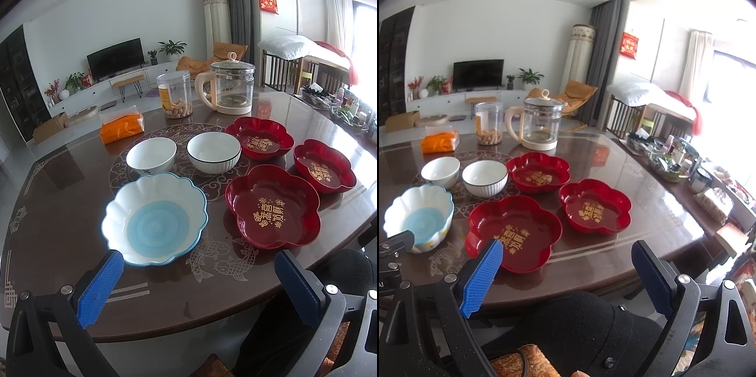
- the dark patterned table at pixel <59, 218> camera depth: 35.9 centimeters.
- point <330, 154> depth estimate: 36.0 centimeters.
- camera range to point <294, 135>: 46.7 centimeters.
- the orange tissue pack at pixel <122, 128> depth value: 52.4 centimeters.
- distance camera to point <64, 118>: 215.6 centimeters.
